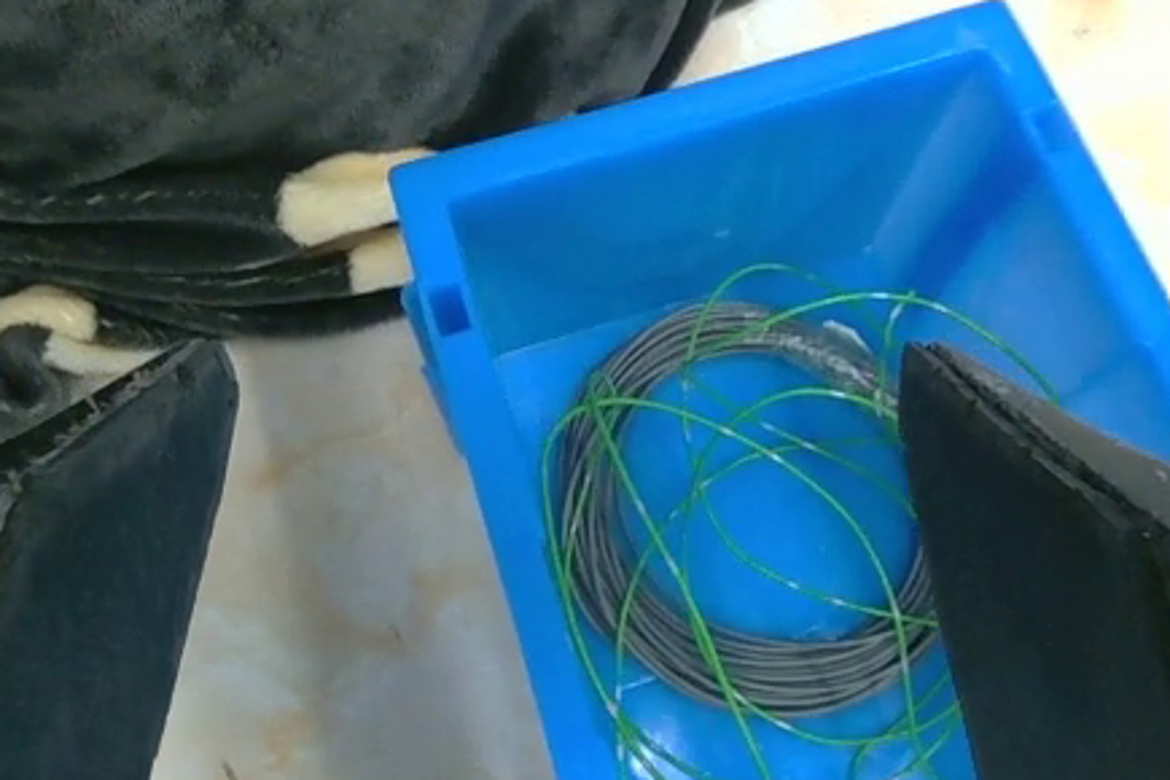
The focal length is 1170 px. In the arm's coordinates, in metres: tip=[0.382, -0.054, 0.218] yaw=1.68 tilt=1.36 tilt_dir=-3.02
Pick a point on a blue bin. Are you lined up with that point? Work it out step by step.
Blue bin: pixel (872, 168)
Spot straight below the gripper: (607, 621)
Error right in the image ≈ 0.073 m
Error up in the image ≈ 0.103 m
Image right, in the arm's axes = (cos(yaw), sin(yaw)) = (cos(1.68), sin(1.68)) = (-0.109, 0.994)
Image up, in the arm's axes = (-sin(yaw), cos(yaw)) = (-0.994, -0.109)
Move = error right × image right + error up × image up = 0.073 × (-0.109, 0.994) + 0.103 × (-0.994, -0.109) = (-0.110, 0.061) m
New position = tip + move = (0.382, -0.054) + (-0.110, 0.061) = (0.272, 0.007) m
Length of the move = √((-0.110)² + 0.061²) = 0.126 m
Lined up (within 0.02 m)? 0.126 ≥ 0.02, so no
